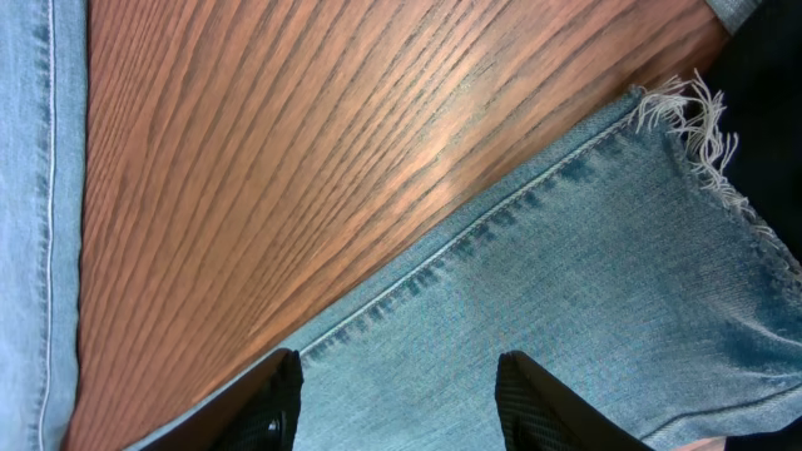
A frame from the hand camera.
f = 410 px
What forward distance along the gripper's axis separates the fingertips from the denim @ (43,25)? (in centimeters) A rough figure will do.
17 centimeters.
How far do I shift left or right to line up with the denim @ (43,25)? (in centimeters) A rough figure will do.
Left 19 centimeters.
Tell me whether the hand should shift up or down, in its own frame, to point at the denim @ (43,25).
Up.
